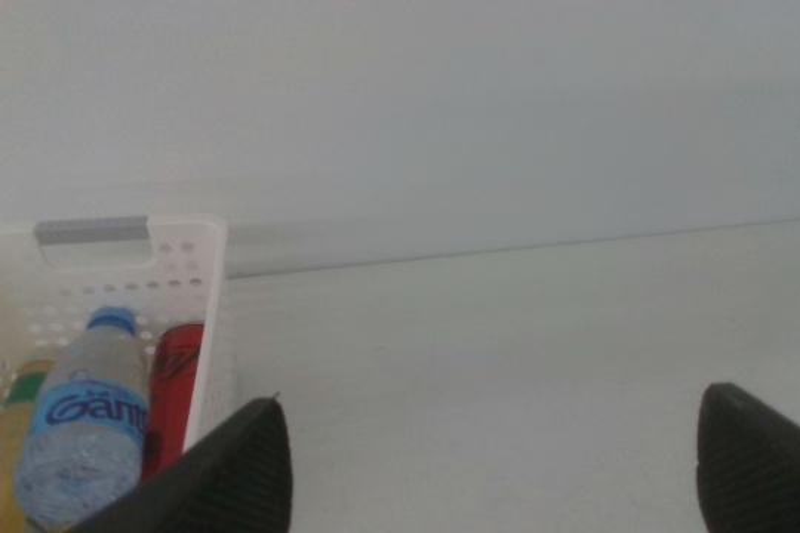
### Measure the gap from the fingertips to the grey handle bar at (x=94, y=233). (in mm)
About 443 millimeters

